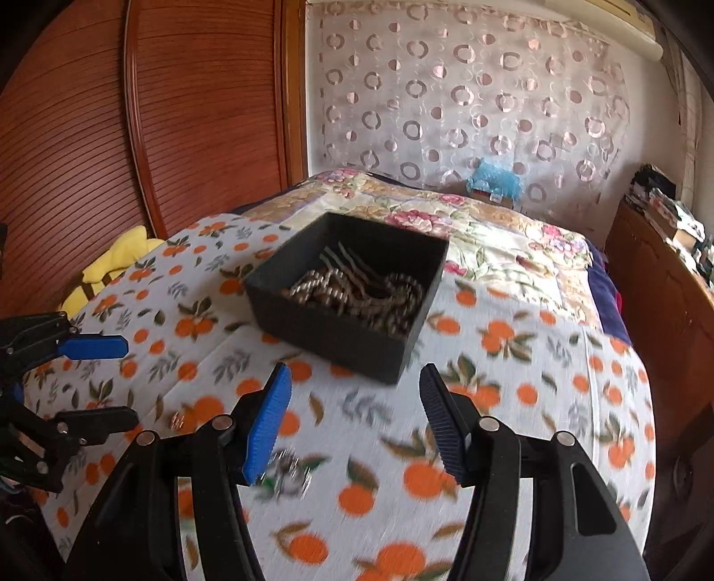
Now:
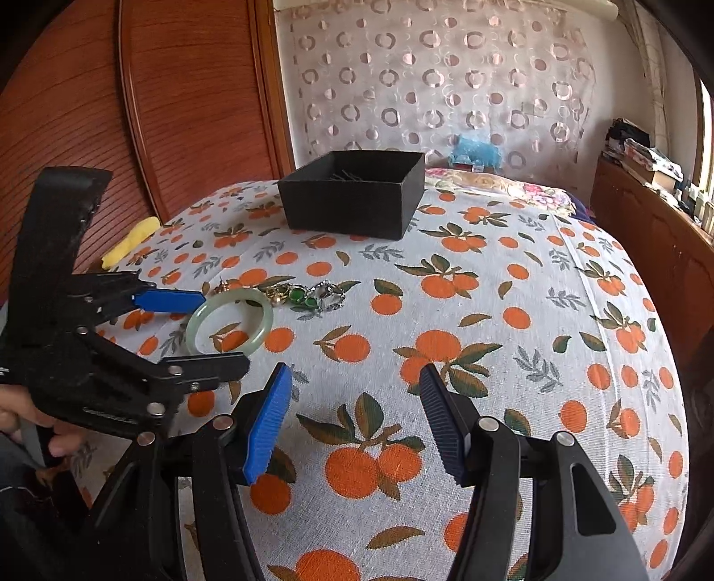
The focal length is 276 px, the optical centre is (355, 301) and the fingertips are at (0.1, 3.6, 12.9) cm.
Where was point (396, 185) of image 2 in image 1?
[397, 339]
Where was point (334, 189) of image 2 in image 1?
[311, 316]
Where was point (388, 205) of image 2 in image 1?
[382, 353]
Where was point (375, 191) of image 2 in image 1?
[366, 338]
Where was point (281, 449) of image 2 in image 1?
out of view
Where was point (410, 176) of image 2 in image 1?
[422, 307]
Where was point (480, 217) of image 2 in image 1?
[501, 343]
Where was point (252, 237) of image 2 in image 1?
[217, 331]
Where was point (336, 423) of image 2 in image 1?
out of view
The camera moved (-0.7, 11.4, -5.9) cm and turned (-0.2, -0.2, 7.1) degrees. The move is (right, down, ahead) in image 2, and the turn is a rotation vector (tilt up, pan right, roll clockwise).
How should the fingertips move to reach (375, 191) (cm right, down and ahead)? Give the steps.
Same point in image 1: (366, 338)
Lens distortion: small
Without the rotation = (366, 338) rotated by (0.2, 0.2, -7.1) degrees = (371, 335)
Parallax in y = 335 − 191 = 144 px
Pixels from centre = 335 − 301 = 34 px
Depth = (focal length × move down − pixels from centre × move ahead) ÷ parallax = (276 × 11.4 − 34 × (-5.9)) ÷ 144 = (3146.4 − (-200.6)) ÷ 144 = 3347 ÷ 144 = 23.2 cm
Right of the camera ≈ 1.8 cm
Down from the camera ≈ -9.8 cm
Offset = (right, down, depth) − fingertips = (1.8, -9.8, 23.2) − (0.1, 3.6, 12.9) = (1.7, -13.4, 10.3) cm
If I closed now, would that point be between the fingertips? no
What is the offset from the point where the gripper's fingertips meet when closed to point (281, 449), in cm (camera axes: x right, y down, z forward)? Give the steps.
Same point in image 1: out of view, so can't triangulate
Depth ≈ 12.2 cm
Right of the camera ≈ -3.8 cm
Down from the camera ≈ 7.5 cm
Offset = (right, down, depth) − fingertips = (-3.8, 7.5, 12.2) − (0.1, 3.6, 12.9) = (-3.9, 3.9, -0.7) cm
If I closed now, would that point be between the fingertips? no
